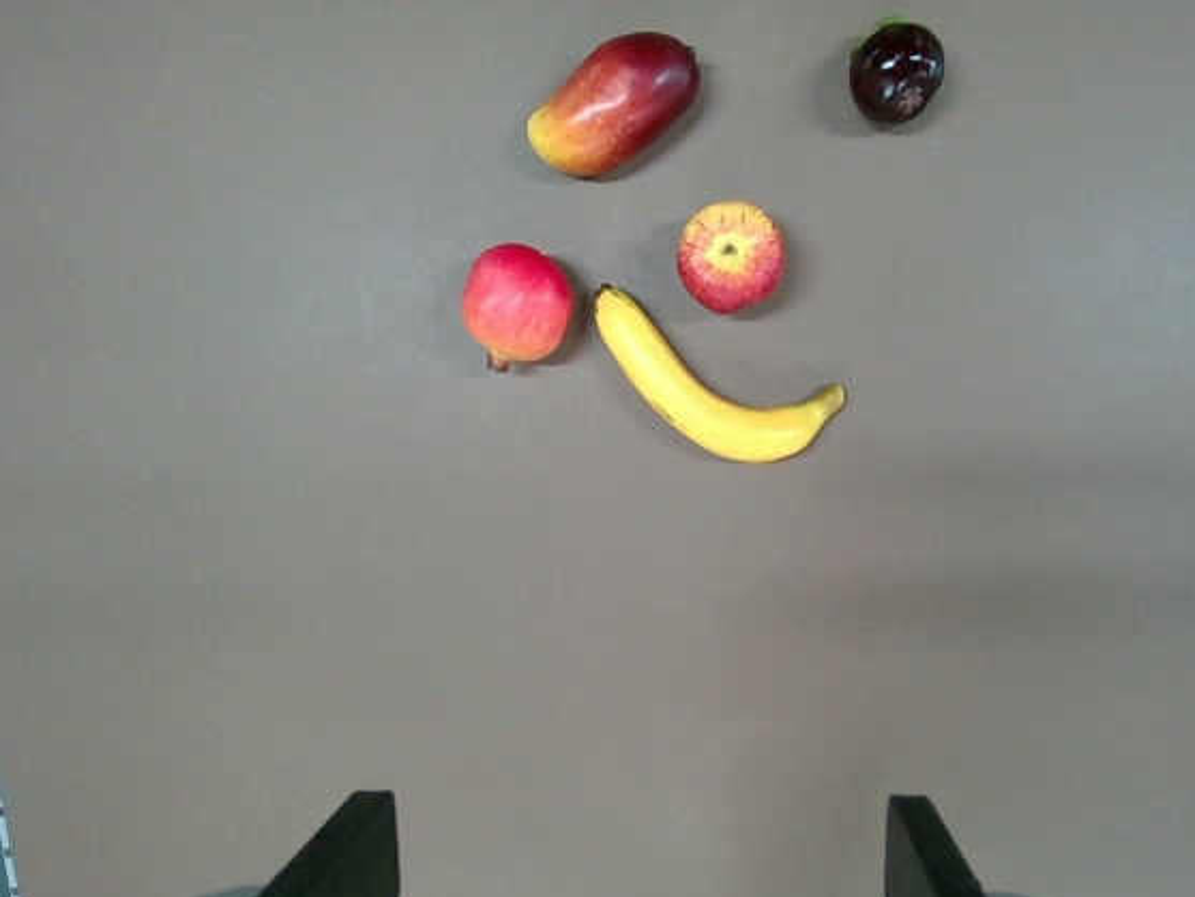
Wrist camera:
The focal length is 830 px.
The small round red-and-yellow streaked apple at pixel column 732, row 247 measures 6.9 centimeters across.
